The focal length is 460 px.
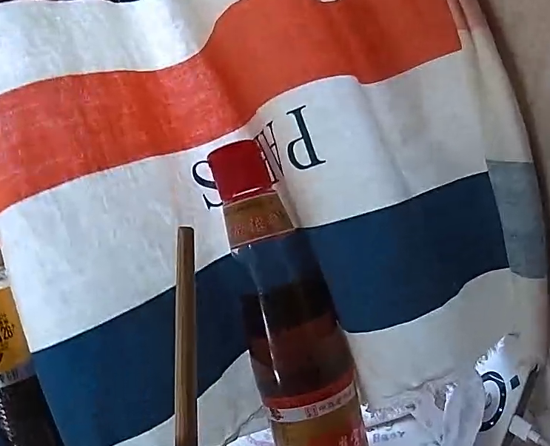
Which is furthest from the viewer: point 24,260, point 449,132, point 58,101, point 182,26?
point 182,26

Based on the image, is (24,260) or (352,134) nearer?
(24,260)

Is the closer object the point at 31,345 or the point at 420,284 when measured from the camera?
the point at 31,345

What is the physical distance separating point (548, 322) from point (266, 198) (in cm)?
19.4

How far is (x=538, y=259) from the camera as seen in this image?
9.24 inches

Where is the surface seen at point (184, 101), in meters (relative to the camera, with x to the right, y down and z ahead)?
(-0.059, -0.087, 0.310)

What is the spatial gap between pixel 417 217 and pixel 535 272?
3.09 inches

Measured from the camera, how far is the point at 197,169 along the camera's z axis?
31.0cm

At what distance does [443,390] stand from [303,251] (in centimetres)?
14.2

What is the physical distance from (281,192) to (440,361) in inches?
5.55

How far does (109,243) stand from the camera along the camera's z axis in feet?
0.772

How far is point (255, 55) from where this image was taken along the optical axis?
0.849ft

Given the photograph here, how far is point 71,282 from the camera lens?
217mm

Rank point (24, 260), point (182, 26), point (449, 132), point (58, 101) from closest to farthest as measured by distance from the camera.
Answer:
1. point (24, 260)
2. point (58, 101)
3. point (449, 132)
4. point (182, 26)

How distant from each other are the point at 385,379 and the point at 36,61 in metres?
0.278

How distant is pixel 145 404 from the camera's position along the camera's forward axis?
0.742 ft

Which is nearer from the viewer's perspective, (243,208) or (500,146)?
(500,146)

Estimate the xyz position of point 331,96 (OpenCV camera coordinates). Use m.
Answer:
(0.033, -0.071, 0.247)

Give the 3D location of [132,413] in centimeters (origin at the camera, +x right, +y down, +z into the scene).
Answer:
(-7.6, 10.2, 22.1)

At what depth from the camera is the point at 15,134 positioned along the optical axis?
21.5cm

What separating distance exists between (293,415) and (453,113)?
21.4 cm

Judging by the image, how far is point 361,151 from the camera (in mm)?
248

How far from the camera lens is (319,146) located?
0.820ft
